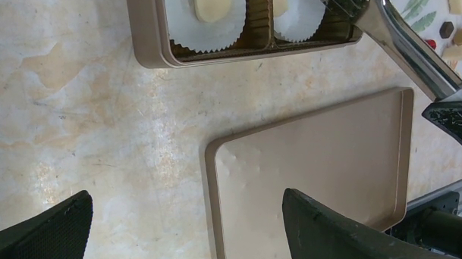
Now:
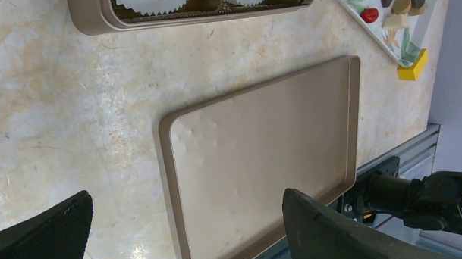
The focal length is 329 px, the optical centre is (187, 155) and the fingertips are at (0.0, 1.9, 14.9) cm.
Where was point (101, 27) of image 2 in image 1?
[159, 63]
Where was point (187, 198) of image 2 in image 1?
[228, 220]
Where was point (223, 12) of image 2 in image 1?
[271, 50]
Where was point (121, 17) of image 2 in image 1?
[177, 55]
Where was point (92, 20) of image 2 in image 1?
[152, 56]
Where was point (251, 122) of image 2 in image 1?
[295, 150]
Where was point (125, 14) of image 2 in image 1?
[181, 53]
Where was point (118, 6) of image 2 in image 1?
[176, 45]
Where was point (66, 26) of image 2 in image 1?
[129, 60]
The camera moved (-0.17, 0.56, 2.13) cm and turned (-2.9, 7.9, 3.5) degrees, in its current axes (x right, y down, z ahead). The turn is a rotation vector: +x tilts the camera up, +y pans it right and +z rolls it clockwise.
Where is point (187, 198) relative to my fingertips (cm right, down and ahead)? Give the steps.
Match in image 1: (228, 220)
Lens distortion: small
Corrected for the turn = (228, 220) rotated by (2.9, -7.9, -3.5) degrees = (186, 201)
Parallax in y = 201 - 198 = 3 px, too small to triangulate
Depth ~ 33.1 cm
Right of the camera = (x - centre x) * depth / focal length = (187 - 187) * 33.1 / 329 = 0.0 cm
Down from the camera = (y - centre y) * depth / focal length = (198 - 155) * 33.1 / 329 = 4.3 cm
From the fingertips = (right, down, depth) - fingertips = (0.0, 4.3, 33.1) - (0.0, 1.9, 14.9) = (0.0, 2.4, 18.2) cm
Between the fingers? no
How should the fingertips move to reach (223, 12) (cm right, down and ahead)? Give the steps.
Match in image 1: (271, 50)
Lens distortion: small
Corrected for the turn = (271, 50) rotated by (2.9, -7.9, -3.5) degrees = (218, 31)
Parallax in y = 31 - 12 = 19 px
Pixels from centre = 31 - 155 = -124 px
Depth = (focal length * move down - pixels from centre * move ahead) / parallax = (329 * 0.56 - (-124) * 2.13) / 19 = (184.24 - (-264.12)) / 19 = 448.36 / 19 = 23.6 cm
Right of the camera = (x - centre x) * depth / focal length = (223 - 187) * 23.6 / 329 = 2.6 cm
Down from the camera = (y - centre y) * depth / focal length = (12 - 155) * 23.6 / 329 = -10.3 cm
From the fingertips = (right, down, depth) - fingertips = (2.6, -10.3, 23.6) - (0.0, 1.9, 14.9) = (2.6, -12.2, 8.7) cm
Between the fingers? no
